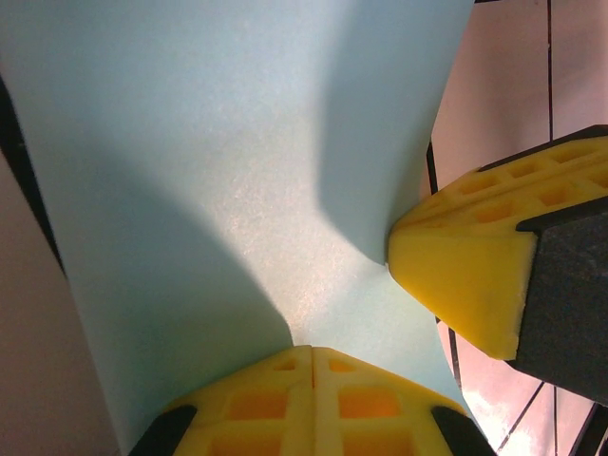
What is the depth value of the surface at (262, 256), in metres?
about 0.083 metres
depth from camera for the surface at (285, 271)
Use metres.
about 0.088 metres
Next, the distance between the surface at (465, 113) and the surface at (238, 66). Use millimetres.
about 87 millimetres
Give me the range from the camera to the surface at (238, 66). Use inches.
about 2.9 inches
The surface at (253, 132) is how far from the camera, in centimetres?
about 7.8 centimetres
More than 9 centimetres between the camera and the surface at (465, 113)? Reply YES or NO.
YES
